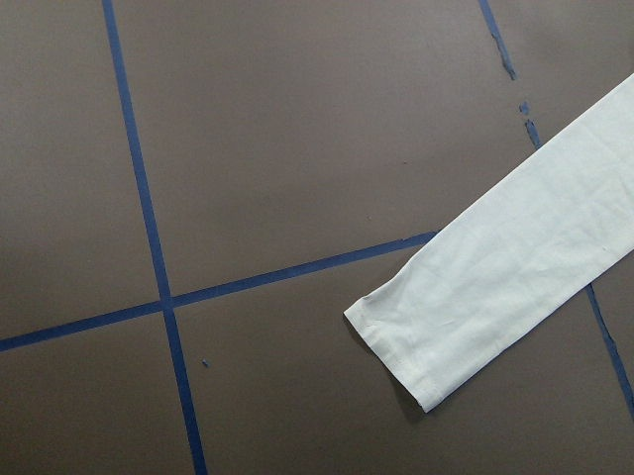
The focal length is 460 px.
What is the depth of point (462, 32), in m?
0.504
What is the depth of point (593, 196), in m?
0.474
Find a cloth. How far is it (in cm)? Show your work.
Location: (553, 225)
Edges: (487, 193), (571, 296)
Size in pixels = √((571 − 487)² + (296 − 193)²) = 133 px
True size ≈ 12.9 cm
Depth = focal length × true size / size in pixels = 460 × 12.9 / 133 = 44.6 cm
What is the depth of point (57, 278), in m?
0.420
